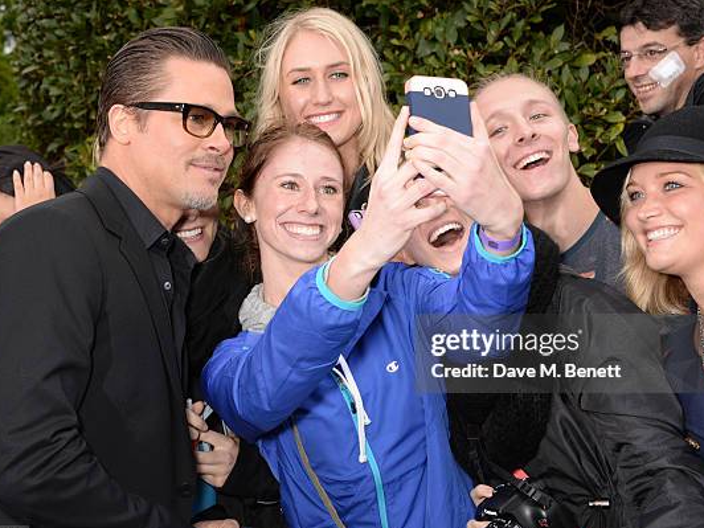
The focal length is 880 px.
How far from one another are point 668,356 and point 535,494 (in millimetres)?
553

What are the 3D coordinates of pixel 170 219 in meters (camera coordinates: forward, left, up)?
(2.56, 0.53, 0.13)

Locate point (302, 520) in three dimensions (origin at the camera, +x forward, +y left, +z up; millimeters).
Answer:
(2556, 144, -744)

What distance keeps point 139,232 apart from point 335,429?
2.50 ft

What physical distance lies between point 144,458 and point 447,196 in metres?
0.98

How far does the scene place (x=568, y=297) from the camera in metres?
2.34

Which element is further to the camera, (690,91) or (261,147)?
(690,91)

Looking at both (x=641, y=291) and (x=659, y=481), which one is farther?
(x=641, y=291)

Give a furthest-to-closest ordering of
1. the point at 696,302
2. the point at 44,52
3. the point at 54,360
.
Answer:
the point at 44,52 → the point at 696,302 → the point at 54,360

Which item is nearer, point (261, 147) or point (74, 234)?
point (74, 234)

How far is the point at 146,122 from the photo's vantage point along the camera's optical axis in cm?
250

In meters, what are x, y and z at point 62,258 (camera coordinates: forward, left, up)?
(2.07, 0.68, 0.01)

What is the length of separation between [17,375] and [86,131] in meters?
3.85

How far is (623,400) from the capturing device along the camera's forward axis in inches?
85.3

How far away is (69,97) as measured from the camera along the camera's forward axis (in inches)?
216

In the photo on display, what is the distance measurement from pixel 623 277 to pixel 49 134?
432 centimetres

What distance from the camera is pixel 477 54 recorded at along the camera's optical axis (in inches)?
159

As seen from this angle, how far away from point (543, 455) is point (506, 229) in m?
0.63

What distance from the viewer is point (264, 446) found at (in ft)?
8.71

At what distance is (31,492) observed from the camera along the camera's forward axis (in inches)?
76.1

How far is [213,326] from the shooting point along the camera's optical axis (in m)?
2.81

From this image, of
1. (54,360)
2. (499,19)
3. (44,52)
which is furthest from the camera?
(44,52)

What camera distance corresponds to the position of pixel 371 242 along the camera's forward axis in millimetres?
2026
